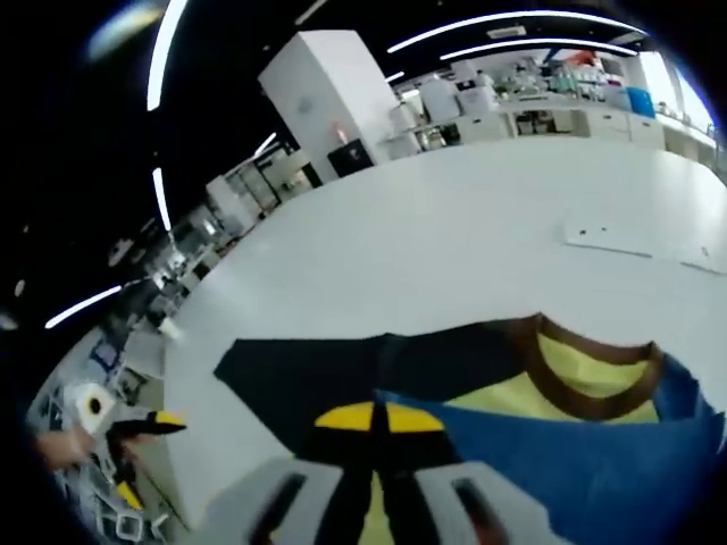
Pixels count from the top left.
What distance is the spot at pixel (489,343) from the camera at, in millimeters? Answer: The spot at pixel (489,343) sits about 180 mm away.
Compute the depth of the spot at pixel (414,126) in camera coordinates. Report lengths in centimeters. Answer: Somewhere near 191.1 cm.
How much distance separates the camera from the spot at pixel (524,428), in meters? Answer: It's about 0.110 m away.
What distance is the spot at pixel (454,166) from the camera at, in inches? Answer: Its depth is about 21.9 in.
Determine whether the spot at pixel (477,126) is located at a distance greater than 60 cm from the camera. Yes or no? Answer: Yes
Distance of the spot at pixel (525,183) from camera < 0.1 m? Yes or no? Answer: No
